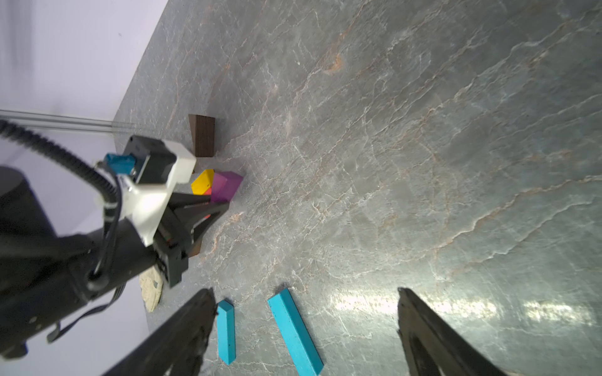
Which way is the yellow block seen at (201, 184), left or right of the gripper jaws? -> left
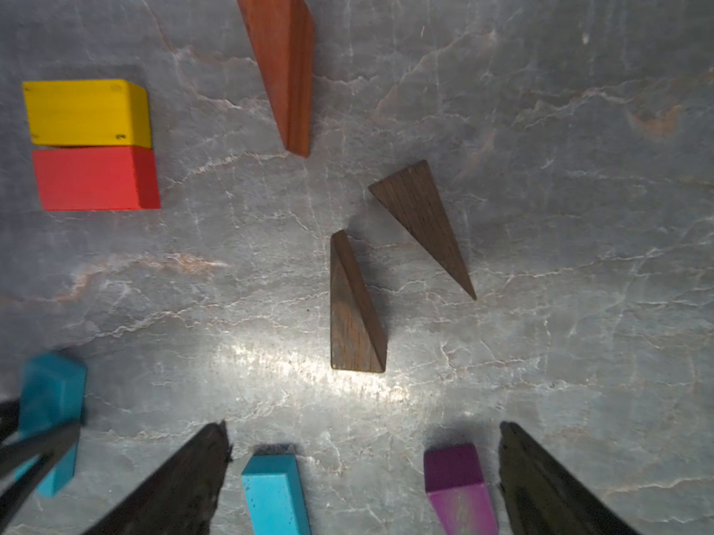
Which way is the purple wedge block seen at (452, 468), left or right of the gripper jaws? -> right
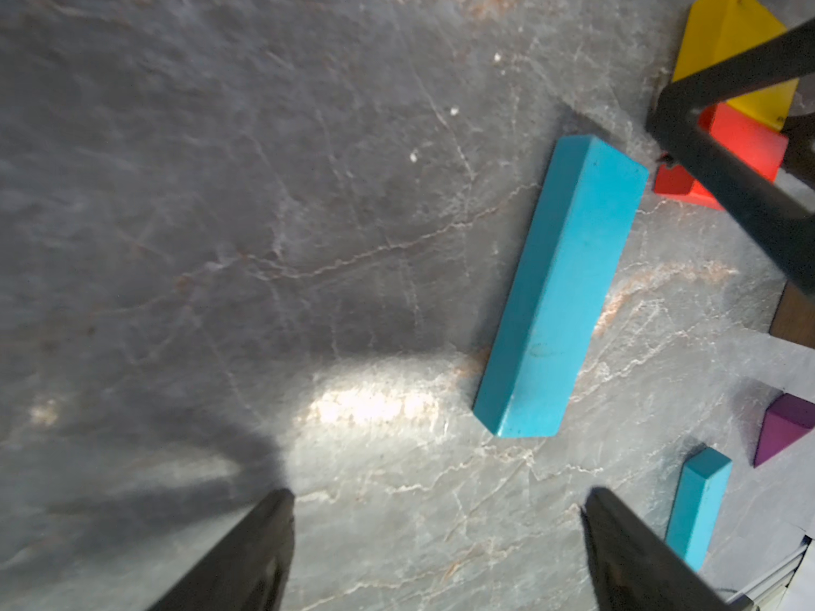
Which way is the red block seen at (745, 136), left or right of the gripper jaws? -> right
